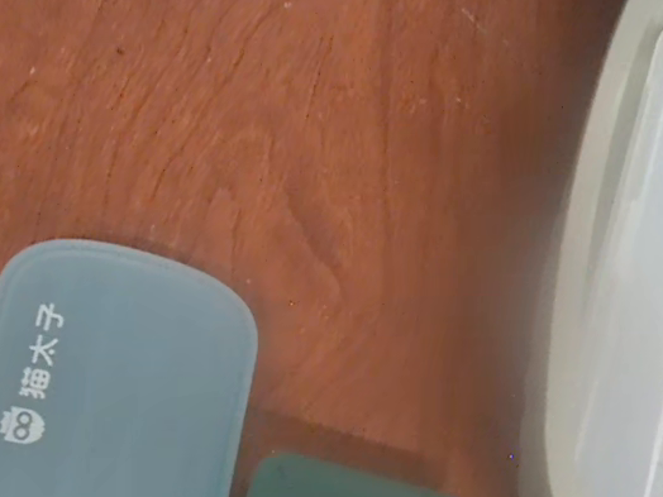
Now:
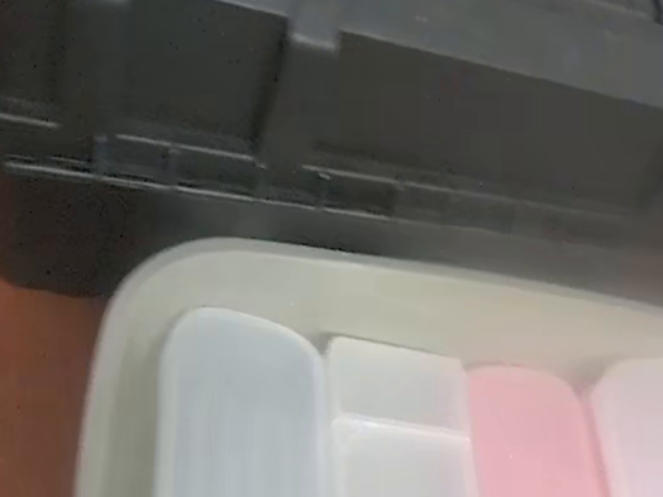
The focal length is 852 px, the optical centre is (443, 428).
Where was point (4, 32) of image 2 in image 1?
out of view
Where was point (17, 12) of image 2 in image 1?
out of view
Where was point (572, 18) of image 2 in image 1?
out of view
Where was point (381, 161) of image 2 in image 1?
out of view
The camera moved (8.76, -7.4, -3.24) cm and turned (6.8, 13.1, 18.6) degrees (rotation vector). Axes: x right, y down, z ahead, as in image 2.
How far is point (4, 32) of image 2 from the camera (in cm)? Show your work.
In image 1: out of view, so can't triangulate
Estimated depth ≈ 27.9 cm
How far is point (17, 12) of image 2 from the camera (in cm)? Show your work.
In image 1: out of view, so can't triangulate
Estimated depth ≈ 27.2 cm
